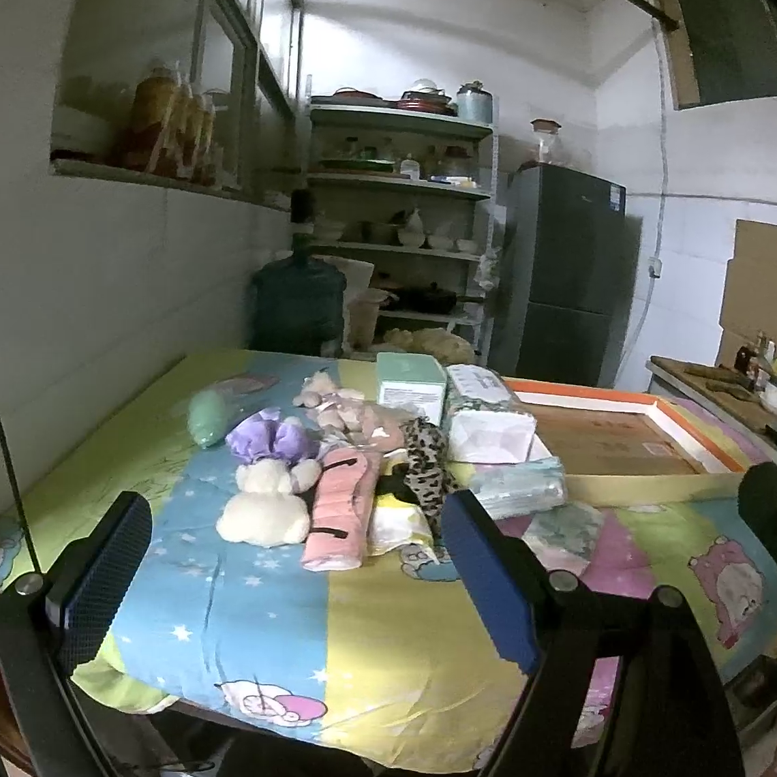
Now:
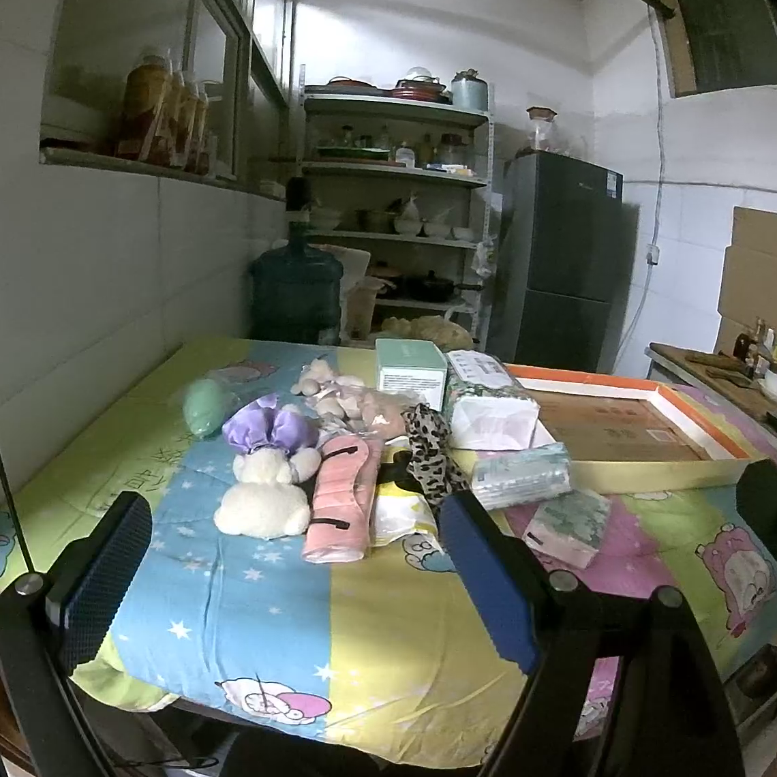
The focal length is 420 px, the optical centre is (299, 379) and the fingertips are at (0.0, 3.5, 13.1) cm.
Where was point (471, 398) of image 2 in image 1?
[469, 412]
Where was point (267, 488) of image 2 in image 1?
[268, 498]
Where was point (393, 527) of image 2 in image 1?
[390, 537]
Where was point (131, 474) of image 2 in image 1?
[134, 482]
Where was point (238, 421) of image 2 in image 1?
[241, 432]
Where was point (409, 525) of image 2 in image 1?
[405, 535]
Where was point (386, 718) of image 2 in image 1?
[379, 722]
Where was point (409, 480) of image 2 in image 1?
[407, 492]
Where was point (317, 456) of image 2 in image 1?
[318, 468]
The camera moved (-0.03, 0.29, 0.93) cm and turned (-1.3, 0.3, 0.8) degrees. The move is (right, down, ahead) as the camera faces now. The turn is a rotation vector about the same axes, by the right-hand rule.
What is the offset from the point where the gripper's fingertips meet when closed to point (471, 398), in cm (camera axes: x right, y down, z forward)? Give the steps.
Match in image 1: (469, 412)
Lens distortion: small
With the camera's turn undone = (469, 412) rotated by (1.3, -0.3, -0.8) degrees = (467, 400)
Parallax in x = 467 - 471 = -4 px, too small to triangulate
Depth by eye ≈ 34.6 cm
Right of the camera ≈ 15.0 cm
Down from the camera ≈ 1.6 cm
From the fingertips = (right, down, depth) - fingertips = (15.0, 1.6, 34.6) - (0.0, 3.5, 13.1) = (15.0, -1.9, 21.5) cm
Between the fingers? no
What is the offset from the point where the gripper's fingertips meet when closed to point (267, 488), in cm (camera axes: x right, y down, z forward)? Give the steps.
Match in image 1: (268, 498)
Lens distortion: small
With the camera's turn undone = (268, 498) rotated by (1.3, -0.3, -0.8) degrees = (268, 488)
Parallax in x = 268 - 267 = 1 px, too small to triangulate
Depth by eye ≈ 26.2 cm
Right of the camera ≈ -2.1 cm
Down from the camera ≈ 7.0 cm
From the fingertips = (right, down, depth) - fingertips = (-2.1, 7.0, 26.2) - (0.0, 3.5, 13.1) = (-2.1, 3.5, 13.1) cm
Between the fingers? no
